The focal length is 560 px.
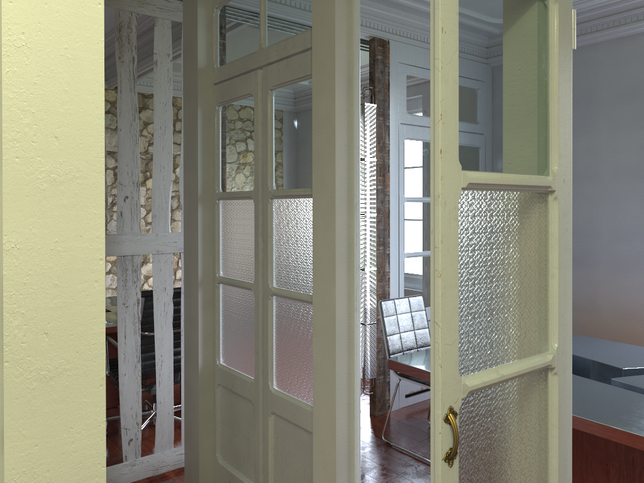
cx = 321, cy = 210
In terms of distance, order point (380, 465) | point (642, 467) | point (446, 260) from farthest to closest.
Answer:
1. point (380, 465)
2. point (642, 467)
3. point (446, 260)

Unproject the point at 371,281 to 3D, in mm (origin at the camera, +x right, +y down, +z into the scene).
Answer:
(364, 518, 4056)

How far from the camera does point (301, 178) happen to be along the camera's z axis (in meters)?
2.31

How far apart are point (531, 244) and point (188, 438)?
7.65 feet

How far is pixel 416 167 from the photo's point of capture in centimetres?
438

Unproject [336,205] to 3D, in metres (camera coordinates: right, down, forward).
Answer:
(0.05, -0.02, 1.99)

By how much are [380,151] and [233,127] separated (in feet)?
5.25

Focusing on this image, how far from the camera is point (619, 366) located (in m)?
3.07

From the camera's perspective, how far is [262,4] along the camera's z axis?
2.52 meters

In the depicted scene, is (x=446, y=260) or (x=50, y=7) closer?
(x=50, y=7)

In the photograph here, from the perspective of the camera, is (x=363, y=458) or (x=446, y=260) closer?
(x=446, y=260)

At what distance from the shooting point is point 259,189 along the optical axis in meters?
2.54

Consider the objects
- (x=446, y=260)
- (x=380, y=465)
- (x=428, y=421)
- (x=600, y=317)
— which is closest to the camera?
(x=446, y=260)

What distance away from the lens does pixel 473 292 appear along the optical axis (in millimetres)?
1184

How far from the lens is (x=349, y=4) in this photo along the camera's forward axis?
202 centimetres

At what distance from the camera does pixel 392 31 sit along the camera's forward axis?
4.20 metres

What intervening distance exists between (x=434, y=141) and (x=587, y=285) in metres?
3.73

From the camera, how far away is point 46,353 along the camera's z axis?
1.91ft

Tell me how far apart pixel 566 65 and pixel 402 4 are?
2781 millimetres

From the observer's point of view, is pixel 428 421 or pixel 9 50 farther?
pixel 428 421

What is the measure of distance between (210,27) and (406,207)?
2098 millimetres

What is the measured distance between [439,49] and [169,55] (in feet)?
8.04

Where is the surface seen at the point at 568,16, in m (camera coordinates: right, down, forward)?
(0.62, -0.49, 1.39)
